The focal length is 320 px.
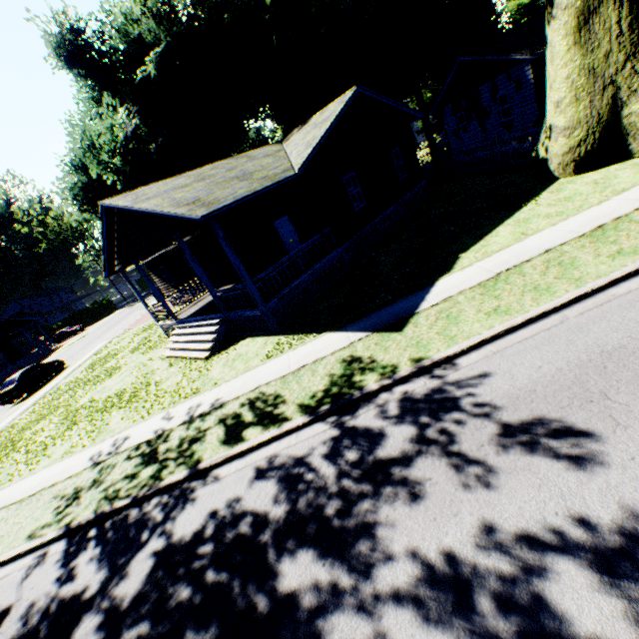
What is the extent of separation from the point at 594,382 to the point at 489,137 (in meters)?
24.1

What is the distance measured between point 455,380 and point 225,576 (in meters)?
4.55

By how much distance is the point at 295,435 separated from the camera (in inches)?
244

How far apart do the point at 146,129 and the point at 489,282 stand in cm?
2629

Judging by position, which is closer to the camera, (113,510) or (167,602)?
(167,602)

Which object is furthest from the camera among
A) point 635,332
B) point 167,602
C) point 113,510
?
point 113,510

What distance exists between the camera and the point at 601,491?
10.8 feet

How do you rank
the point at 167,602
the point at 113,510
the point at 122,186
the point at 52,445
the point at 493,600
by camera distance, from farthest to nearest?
the point at 122,186, the point at 52,445, the point at 113,510, the point at 167,602, the point at 493,600

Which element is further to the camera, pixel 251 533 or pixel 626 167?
pixel 626 167

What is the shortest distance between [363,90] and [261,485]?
55.3ft

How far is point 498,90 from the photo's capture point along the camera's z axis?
1977cm

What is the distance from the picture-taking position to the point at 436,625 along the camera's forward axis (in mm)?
2969

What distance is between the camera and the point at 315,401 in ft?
21.9

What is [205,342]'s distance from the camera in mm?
13023

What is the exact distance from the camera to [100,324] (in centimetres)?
4581

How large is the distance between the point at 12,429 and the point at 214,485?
682 inches

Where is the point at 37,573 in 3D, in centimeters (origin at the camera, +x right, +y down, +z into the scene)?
(-535, 482, 606)

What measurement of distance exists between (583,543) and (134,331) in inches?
1158

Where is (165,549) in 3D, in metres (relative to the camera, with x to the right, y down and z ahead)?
(-2.50, 3.73, 5.18)

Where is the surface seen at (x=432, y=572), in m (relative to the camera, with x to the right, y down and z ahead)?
(1.18, 2.64, 3.33)

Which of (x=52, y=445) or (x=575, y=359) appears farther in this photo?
(x=52, y=445)

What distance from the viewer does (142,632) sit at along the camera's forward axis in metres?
4.16

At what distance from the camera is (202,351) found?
12.8 meters
